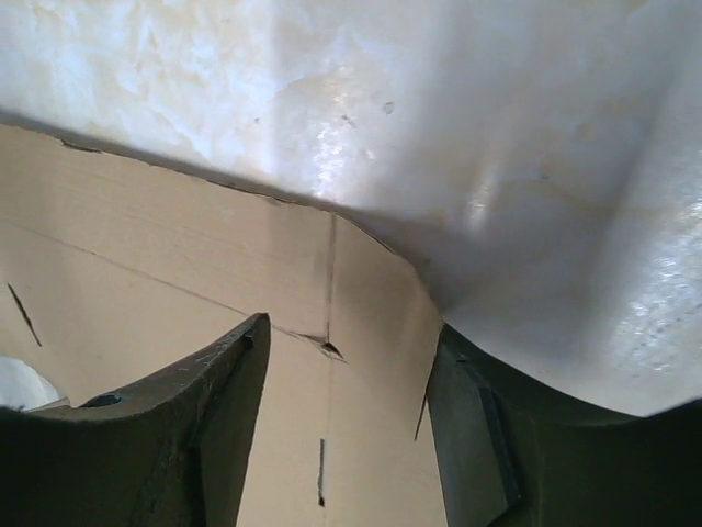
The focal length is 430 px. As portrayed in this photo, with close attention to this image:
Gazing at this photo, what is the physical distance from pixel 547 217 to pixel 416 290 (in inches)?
1.93

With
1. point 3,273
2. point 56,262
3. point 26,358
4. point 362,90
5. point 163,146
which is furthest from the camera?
point 26,358

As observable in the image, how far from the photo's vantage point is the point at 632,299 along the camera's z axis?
11.9cm

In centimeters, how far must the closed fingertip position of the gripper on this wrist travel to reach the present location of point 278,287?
4.4

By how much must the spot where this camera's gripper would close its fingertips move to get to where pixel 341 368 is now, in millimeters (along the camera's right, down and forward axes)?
(0, 23, 35)

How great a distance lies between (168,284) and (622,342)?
0.199m

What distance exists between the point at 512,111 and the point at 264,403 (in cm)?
18.1

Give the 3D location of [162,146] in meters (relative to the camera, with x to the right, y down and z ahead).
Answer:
(-0.080, -0.051, 0.182)

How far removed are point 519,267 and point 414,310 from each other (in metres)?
0.040

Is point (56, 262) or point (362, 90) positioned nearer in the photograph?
point (362, 90)

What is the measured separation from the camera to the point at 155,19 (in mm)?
155

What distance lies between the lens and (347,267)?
0.160m

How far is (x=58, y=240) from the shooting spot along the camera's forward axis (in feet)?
0.841

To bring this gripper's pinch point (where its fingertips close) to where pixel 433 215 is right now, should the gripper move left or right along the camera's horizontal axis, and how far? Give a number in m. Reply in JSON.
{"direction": "right", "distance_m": 0.030}

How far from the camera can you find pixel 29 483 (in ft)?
0.142

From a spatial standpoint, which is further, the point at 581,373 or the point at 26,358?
the point at 26,358

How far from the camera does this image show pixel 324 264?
0.540 feet

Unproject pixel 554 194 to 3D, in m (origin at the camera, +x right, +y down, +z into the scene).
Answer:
(0.056, -0.020, 0.117)

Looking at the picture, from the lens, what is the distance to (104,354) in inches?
11.61

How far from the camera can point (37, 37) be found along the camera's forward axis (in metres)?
0.190

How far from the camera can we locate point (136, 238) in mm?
217

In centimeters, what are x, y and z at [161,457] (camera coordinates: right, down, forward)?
(-2.9, 2.9, 6.5)

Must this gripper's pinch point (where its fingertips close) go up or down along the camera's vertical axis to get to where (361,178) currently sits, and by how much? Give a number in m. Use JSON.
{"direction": "up", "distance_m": 0.050}

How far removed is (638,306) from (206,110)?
15.8 centimetres

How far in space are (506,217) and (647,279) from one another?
0.132ft

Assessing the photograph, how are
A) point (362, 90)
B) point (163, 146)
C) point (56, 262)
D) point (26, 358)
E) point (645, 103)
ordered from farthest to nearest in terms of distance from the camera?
1. point (26, 358)
2. point (56, 262)
3. point (163, 146)
4. point (362, 90)
5. point (645, 103)

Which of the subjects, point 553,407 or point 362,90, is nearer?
point 553,407
